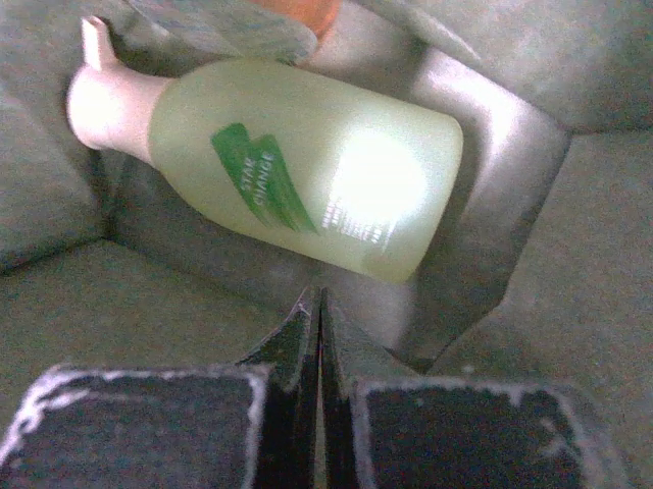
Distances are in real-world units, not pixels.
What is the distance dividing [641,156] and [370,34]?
0.453ft

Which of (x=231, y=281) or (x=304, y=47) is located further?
(x=231, y=281)

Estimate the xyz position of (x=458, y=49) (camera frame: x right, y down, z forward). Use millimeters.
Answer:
(63, -94, 188)

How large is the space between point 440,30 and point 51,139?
7.28 inches

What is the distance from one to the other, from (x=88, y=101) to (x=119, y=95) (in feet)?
0.05

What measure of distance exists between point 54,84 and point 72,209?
0.06 metres

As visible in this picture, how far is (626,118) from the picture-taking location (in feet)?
0.52

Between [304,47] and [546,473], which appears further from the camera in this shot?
[304,47]

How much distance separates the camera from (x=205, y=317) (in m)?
0.21

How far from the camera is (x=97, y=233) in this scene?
0.747ft

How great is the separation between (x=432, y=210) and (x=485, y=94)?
0.09 meters

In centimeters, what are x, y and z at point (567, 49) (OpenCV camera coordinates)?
(8.8, -7.2, 14.4)

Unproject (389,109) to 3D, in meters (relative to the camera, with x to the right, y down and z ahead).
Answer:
(0.029, -0.062, 0.178)

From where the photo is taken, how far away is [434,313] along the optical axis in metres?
0.24

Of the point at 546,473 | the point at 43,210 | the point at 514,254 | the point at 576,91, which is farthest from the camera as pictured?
the point at 514,254

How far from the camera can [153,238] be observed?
0.25m

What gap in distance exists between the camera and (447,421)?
3.5 cm

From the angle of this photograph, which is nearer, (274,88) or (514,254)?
(274,88)

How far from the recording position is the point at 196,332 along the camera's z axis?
0.635 ft

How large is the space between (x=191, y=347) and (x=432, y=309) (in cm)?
13.8

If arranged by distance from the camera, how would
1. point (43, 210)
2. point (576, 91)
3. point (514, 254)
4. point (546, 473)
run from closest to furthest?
point (546, 473), point (576, 91), point (43, 210), point (514, 254)

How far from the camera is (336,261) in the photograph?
0.19 m

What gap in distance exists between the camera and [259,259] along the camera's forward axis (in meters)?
0.25
